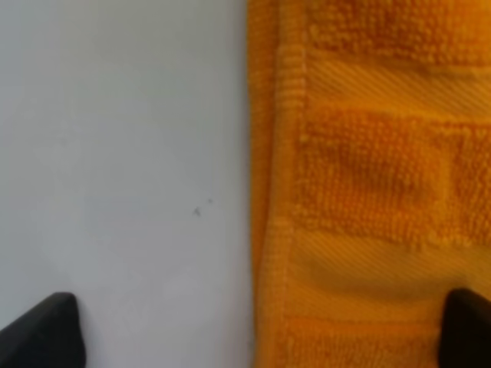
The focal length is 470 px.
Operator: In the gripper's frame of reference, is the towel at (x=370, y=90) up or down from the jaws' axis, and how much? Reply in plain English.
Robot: Aligning the fingers with the towel, as seen in the wrist camera, takes a vertical move of 5.5 centimetres up.
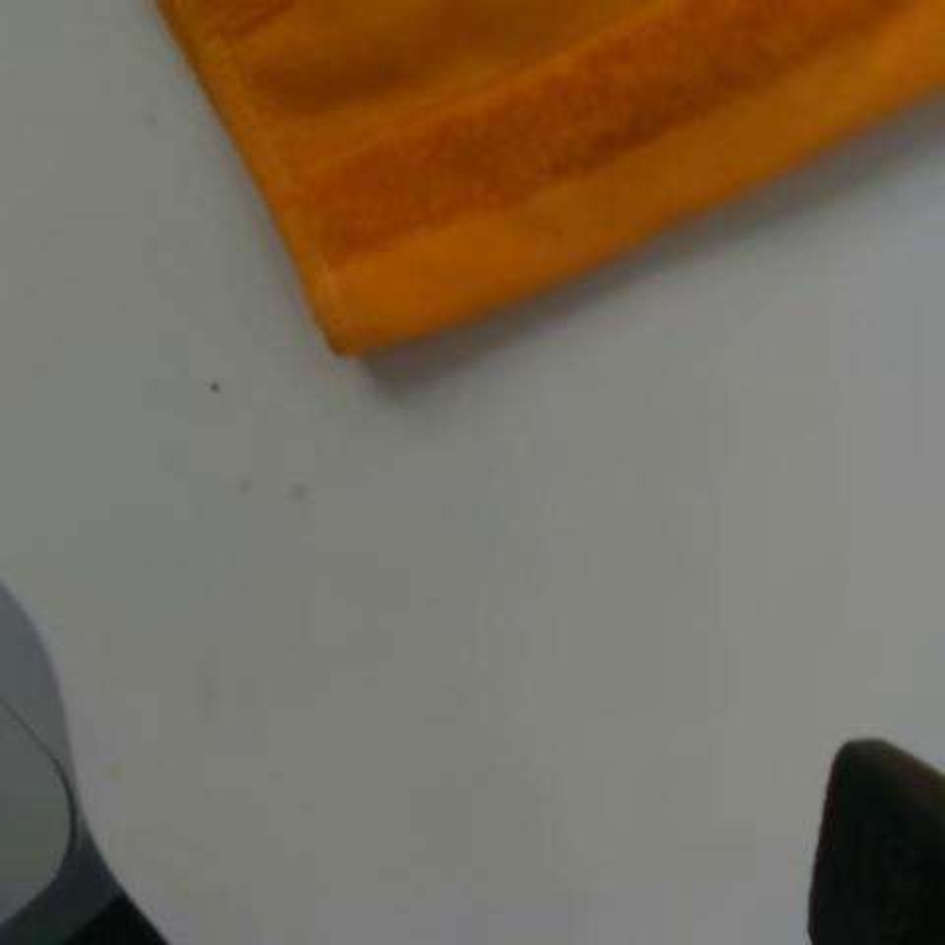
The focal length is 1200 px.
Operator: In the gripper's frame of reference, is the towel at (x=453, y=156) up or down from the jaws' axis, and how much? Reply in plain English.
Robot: Aligning the fingers with the towel, as seen in the wrist camera, takes a vertical move of 4.2 centimetres up.
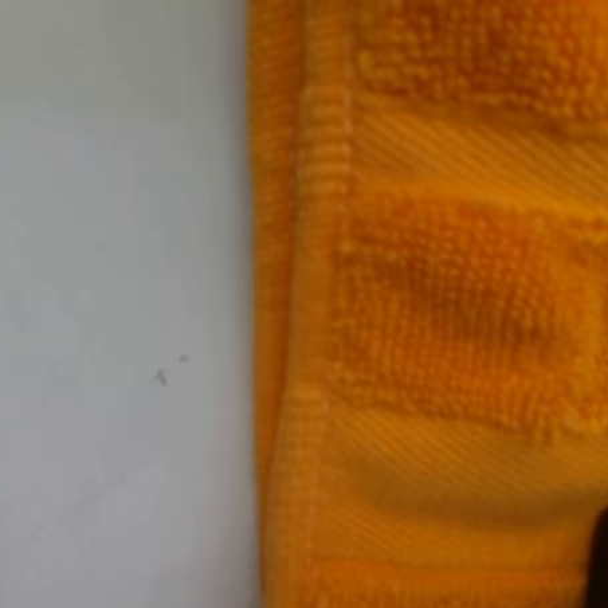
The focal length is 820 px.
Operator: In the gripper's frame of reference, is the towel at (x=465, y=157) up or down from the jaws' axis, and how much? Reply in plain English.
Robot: Aligning the fingers with the towel, as seen in the wrist camera, takes a vertical move of 5.5 centimetres up.
